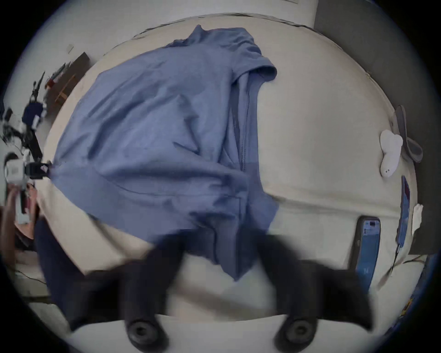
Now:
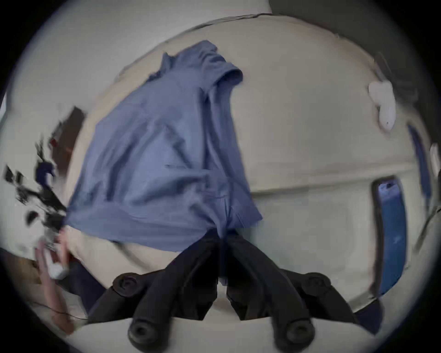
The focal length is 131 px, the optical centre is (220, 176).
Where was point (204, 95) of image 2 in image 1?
[233, 78]
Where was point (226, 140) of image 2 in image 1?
[247, 131]
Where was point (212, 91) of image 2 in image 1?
[243, 78]
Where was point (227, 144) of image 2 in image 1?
[246, 135]
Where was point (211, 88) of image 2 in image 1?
[243, 74]
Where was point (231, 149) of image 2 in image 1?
[249, 142]
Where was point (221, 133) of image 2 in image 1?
[243, 121]
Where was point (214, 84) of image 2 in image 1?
[247, 71]
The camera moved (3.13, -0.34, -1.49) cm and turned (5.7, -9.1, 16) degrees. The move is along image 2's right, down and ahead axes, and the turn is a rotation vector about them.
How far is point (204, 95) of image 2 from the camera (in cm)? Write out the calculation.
Match in image 1: (233, 78)
Lens distortion: too large to triangulate
Depth: about 17.5 cm
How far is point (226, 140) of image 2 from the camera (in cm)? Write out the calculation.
Match in image 1: (247, 131)
Lens distortion: small
Corrected for the turn = (247, 131) rotated by (-5.7, 9.1, -16) degrees = (256, 135)
Parallax in x = 256 - 226 = 30 px
Pixels from centre = 256 - 220 = 36 px
Depth = (focal length * move right - pixels from centre * move ahead) / parallax = (131 * 3.13 - 36 * (-1.49)) / 30 = (410.03 - (-53.64)) / 30 = 463.67 / 30 = 15.5 cm
